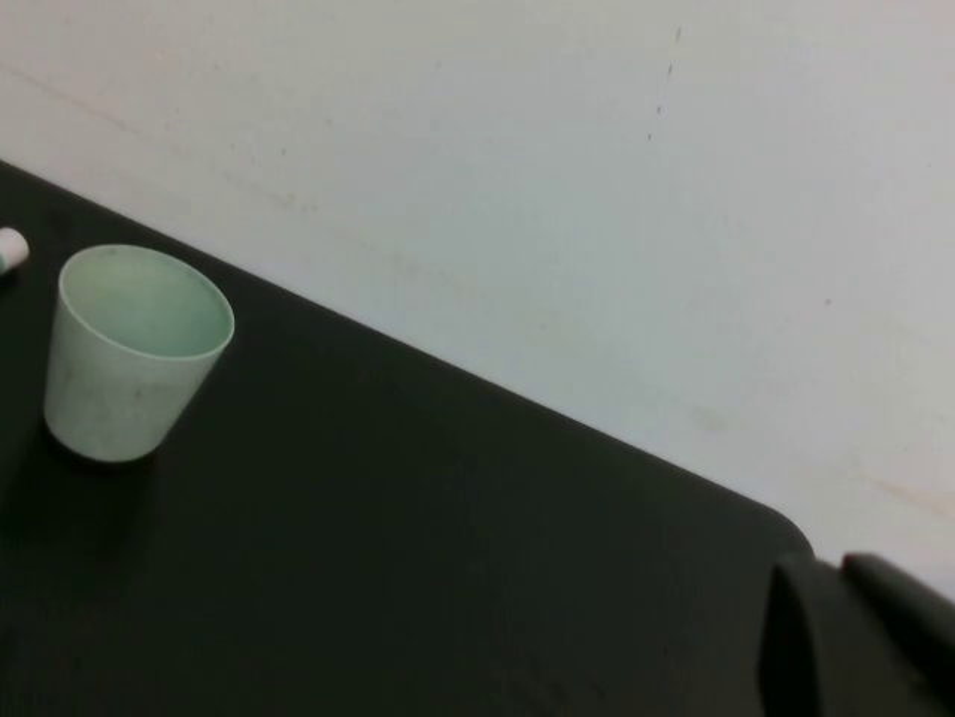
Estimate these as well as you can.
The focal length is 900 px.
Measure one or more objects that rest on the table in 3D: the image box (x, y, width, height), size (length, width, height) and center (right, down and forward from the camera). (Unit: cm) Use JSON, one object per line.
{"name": "light green cup", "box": [45, 245, 189, 218], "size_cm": [7.9, 7.6, 8.6], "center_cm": [-17.2, 0.3, 44.3]}

